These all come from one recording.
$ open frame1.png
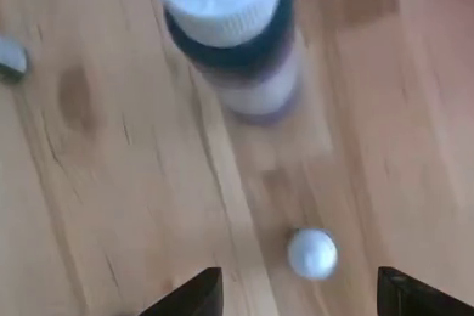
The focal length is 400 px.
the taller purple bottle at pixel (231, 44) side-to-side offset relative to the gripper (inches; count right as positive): -0.7
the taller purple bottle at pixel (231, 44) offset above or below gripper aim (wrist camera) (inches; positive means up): 2.4
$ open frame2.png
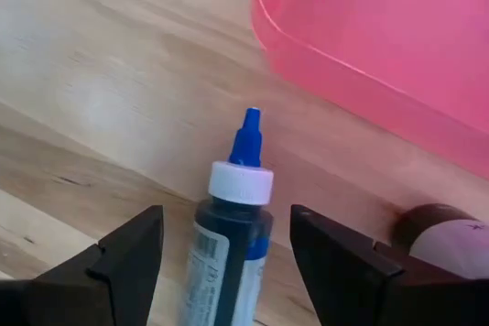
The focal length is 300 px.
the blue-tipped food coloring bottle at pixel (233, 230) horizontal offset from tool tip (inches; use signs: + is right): 0.1
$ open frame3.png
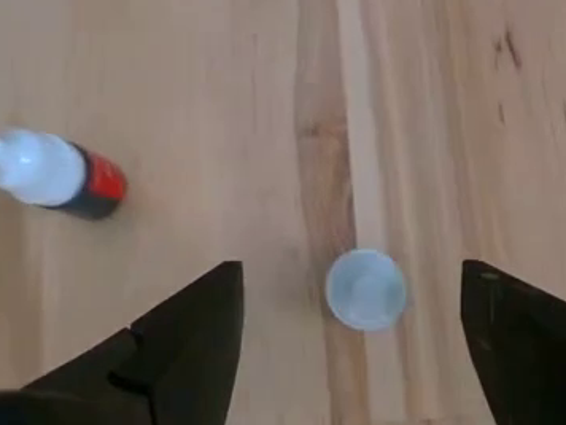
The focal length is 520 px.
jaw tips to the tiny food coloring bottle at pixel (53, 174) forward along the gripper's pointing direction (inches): 0.8
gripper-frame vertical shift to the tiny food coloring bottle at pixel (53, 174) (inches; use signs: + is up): 0.7
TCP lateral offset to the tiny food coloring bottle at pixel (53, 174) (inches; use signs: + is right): -2.8
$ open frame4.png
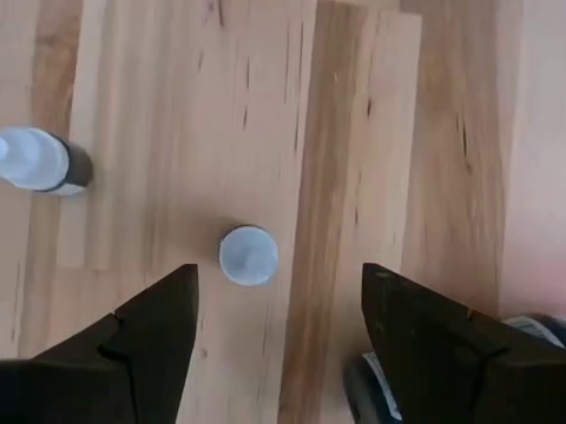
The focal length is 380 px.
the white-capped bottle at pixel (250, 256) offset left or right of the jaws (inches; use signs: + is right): -0.4
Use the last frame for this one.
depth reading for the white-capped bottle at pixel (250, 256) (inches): 4.4
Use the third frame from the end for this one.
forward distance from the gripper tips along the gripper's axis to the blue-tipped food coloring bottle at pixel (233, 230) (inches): 0.4
